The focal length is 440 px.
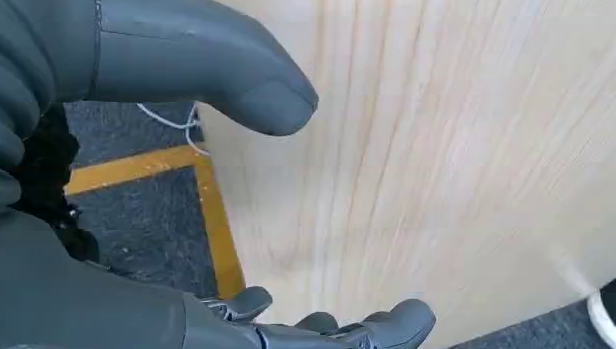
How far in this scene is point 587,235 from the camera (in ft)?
1.465

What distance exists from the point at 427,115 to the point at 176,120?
816mm

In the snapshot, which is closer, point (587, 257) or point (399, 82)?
point (399, 82)

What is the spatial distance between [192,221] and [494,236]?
58.2 centimetres

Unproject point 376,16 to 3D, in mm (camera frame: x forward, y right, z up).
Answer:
(151, 24, 54)

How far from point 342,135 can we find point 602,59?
13.9 centimetres

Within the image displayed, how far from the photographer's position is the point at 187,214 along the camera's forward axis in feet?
2.660

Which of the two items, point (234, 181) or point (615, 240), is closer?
point (234, 181)

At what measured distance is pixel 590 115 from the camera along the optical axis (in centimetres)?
25.4

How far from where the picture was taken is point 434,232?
1.008 feet

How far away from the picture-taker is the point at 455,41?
0.173 metres

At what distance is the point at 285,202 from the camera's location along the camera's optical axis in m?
0.219

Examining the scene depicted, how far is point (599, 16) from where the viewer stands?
0.189 m

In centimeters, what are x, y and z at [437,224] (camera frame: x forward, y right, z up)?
(29.9, 9.1, -3.5)

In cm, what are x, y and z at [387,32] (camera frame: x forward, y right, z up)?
(15.8, 2.9, 5.1)

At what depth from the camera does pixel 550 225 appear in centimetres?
38.1

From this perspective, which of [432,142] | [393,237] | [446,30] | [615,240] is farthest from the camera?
[615,240]

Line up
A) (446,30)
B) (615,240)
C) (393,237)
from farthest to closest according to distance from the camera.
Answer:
(615,240), (393,237), (446,30)

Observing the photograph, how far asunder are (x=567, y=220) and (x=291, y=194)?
0.989 feet

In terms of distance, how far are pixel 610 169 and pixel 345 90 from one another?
27.0 cm

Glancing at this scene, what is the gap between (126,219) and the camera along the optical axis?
31.38 inches

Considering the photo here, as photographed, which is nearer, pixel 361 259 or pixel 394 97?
pixel 394 97

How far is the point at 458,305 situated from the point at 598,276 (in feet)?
0.980
